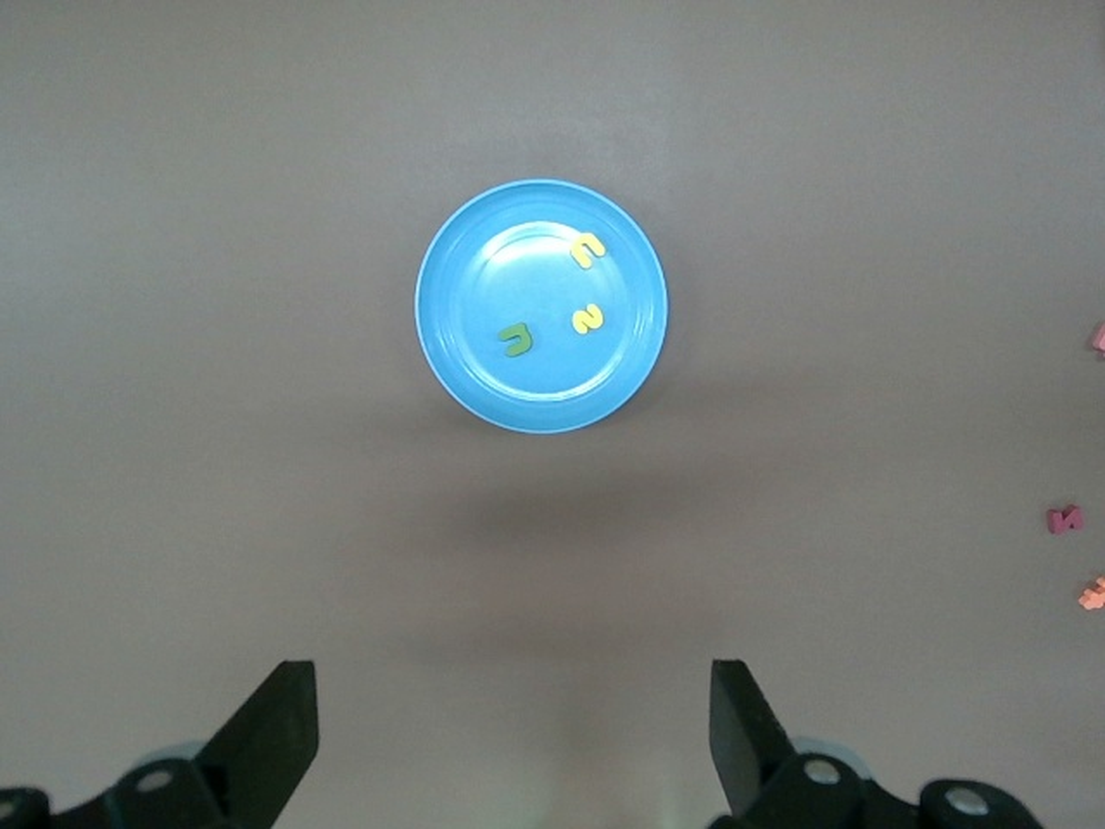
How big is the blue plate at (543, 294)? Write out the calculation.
Actual size ≈ 19.6 cm
Edge pixels: (542, 180), (542, 432)
Size in the image = 432 − 180 = 252 px
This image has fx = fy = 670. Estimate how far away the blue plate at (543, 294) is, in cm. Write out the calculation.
Distance = focal length × actual size / size in the image = 670 × 19.6 / 252 = 52.1 cm
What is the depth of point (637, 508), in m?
0.581
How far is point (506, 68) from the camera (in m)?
0.507
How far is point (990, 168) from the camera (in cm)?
51.7
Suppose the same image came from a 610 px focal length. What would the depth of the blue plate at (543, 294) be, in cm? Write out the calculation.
Distance = focal length × actual size / size in the image = 610 × 19.6 / 252 = 47.4 cm
